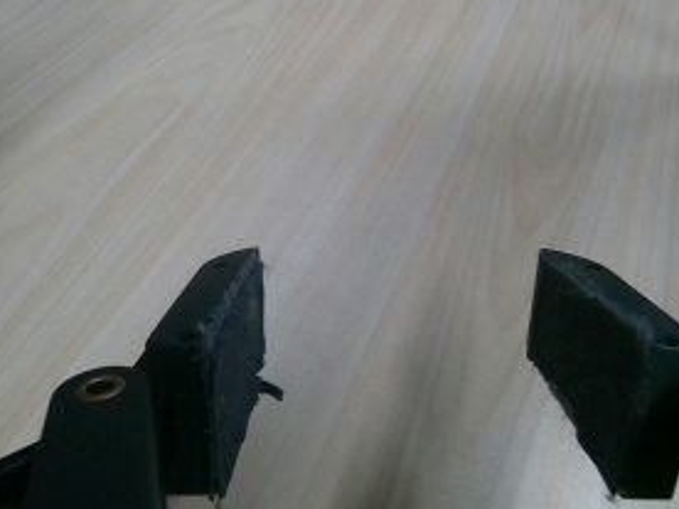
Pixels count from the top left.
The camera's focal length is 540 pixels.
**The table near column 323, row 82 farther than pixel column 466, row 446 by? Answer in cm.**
10.3 cm

